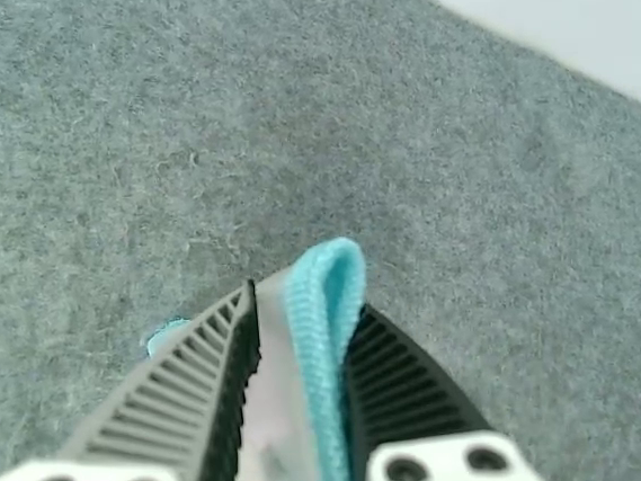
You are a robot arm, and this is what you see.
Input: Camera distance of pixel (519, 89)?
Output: 12.2 in
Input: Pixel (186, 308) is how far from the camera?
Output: 9.8 in
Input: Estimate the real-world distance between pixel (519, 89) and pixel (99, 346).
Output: 10.8 in
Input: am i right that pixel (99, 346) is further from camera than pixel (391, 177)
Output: Nope
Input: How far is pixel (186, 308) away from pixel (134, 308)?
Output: 0.9 in
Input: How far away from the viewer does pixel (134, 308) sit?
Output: 9.6 in
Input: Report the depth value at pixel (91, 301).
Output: 9.4 in
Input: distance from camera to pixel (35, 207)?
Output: 9.2 in
